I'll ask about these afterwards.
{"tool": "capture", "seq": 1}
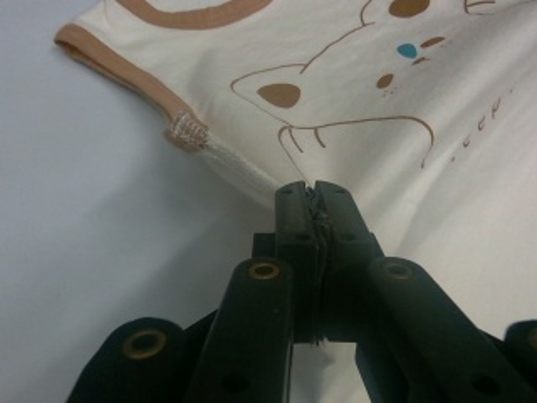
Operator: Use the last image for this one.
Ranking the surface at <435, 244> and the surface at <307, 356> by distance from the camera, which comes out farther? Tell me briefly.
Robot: The surface at <435, 244> is more distant.
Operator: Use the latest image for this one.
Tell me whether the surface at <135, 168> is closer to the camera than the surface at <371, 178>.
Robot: no
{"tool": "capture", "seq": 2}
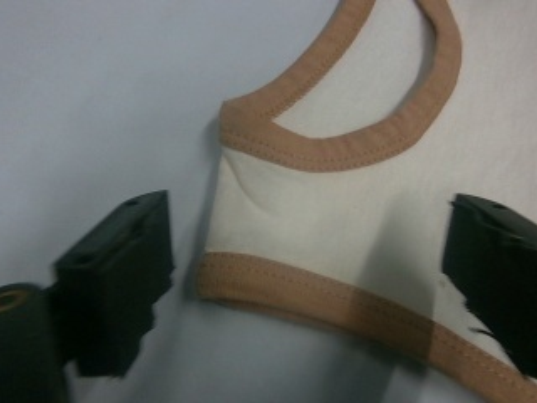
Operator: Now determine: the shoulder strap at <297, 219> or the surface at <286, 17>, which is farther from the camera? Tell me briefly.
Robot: Looks like the surface at <286, 17>.
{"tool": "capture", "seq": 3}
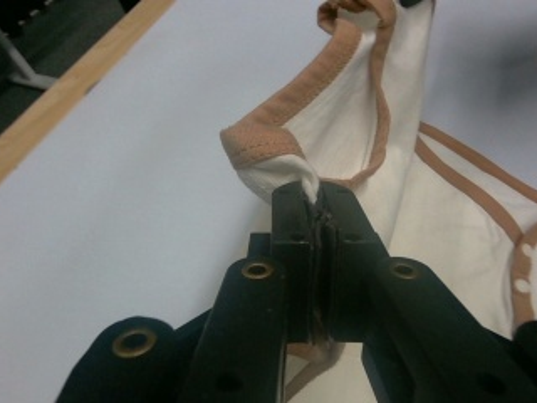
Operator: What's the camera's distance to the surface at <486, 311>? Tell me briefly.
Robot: About 222 millimeters.
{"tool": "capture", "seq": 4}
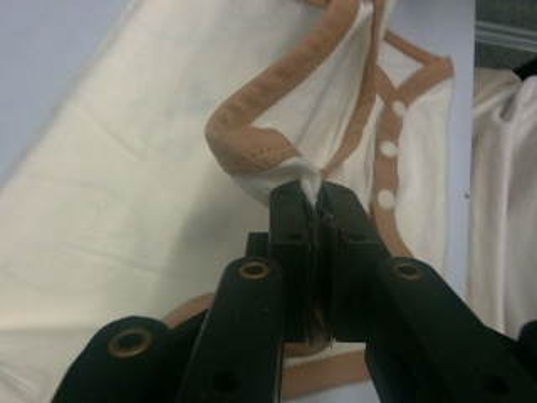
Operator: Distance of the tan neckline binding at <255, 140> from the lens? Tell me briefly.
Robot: Depth: 104 millimeters.
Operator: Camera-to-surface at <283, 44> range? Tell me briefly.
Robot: It's roughly 221 millimeters from the lens.
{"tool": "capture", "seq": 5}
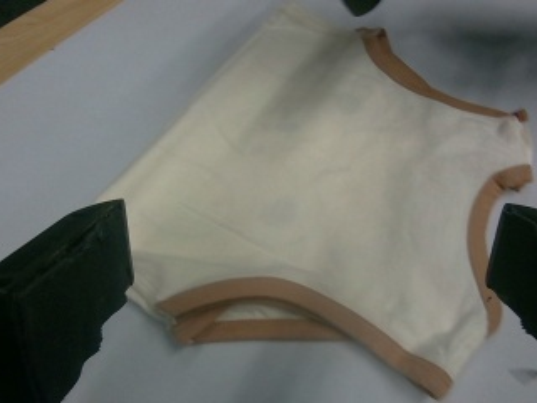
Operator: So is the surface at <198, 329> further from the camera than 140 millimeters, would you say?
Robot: yes
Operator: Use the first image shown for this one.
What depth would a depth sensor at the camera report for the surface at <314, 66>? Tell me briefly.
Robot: Roughly 203 millimeters from the viewpoint.
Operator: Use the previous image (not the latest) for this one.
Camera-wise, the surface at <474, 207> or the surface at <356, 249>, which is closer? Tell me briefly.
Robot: Looks like the surface at <356, 249>.
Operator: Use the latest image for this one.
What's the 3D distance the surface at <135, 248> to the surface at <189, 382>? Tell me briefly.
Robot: Straight line: 82 millimeters.
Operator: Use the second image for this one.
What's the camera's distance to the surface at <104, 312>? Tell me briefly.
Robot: It's about 62 millimeters away.
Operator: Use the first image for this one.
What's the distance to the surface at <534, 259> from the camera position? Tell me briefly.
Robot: Approximately 173 millimeters.
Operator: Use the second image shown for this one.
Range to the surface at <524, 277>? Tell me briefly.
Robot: I'd say 66 millimeters.
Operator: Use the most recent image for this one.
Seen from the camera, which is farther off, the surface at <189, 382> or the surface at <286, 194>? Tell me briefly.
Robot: The farther one is the surface at <286, 194>.
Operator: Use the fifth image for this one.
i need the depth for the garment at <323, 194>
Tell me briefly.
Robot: 237 millimeters from the camera.
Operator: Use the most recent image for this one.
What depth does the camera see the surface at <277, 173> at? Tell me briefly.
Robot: I'd estimate 246 millimeters.
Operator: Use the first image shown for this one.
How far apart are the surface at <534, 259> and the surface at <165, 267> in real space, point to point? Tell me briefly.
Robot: It comes to 174 millimeters.
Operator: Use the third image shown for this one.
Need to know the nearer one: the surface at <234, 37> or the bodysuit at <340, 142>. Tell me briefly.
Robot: The bodysuit at <340, 142> is in front.
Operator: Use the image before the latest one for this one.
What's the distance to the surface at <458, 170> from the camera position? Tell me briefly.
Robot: I'd say 175 millimeters.
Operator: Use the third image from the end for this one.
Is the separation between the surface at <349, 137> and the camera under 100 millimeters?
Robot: no
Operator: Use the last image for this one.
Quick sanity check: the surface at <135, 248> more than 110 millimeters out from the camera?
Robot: yes
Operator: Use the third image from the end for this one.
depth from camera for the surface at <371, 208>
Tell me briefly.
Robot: 156 millimeters from the camera.
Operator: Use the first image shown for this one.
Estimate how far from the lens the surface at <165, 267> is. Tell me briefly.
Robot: Maybe 157 millimeters.
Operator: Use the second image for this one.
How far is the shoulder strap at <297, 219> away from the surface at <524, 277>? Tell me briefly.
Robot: About 61 millimeters, straight-line.
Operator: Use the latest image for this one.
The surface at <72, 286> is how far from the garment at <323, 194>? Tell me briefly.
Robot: They're about 186 millimeters apart.
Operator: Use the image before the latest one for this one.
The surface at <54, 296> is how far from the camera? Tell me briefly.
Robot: 153 millimeters or so.
